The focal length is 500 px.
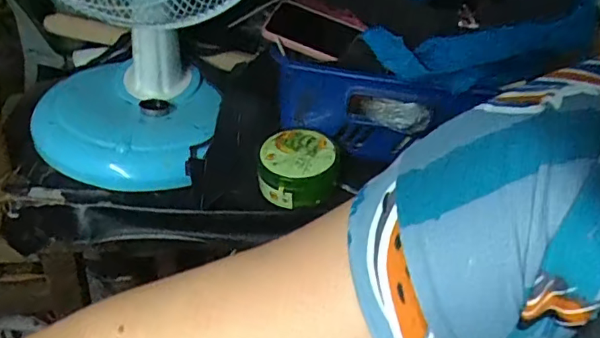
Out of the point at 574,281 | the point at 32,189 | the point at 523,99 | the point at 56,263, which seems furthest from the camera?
the point at 56,263

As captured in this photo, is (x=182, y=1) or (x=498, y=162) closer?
(x=498, y=162)

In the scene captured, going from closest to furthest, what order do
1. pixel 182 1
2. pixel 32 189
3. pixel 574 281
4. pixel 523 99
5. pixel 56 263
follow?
pixel 574 281, pixel 523 99, pixel 182 1, pixel 32 189, pixel 56 263

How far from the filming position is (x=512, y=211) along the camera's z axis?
0.543ft

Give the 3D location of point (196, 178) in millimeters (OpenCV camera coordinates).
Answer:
(-129, 12, 622)

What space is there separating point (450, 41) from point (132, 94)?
0.440 m

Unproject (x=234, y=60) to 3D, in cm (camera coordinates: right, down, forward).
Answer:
(-10.5, -17.2, 79.9)

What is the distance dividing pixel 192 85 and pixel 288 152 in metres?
0.211

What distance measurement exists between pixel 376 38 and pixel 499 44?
0.135 meters

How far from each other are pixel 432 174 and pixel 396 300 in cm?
4.8

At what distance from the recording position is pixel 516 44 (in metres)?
0.551

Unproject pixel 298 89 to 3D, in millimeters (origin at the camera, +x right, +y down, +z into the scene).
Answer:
(-1, -102, 642)

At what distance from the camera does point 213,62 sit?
0.811 m

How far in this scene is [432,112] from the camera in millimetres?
606

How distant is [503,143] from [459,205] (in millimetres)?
27

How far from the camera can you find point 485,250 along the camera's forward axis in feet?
0.548

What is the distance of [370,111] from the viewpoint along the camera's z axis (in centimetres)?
64.3

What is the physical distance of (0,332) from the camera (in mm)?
1109

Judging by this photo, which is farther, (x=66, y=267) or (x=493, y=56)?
(x=66, y=267)

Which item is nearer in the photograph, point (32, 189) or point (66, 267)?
point (32, 189)

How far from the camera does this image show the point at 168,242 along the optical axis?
2.061ft

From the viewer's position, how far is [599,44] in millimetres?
640

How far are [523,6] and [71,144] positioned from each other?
648 millimetres
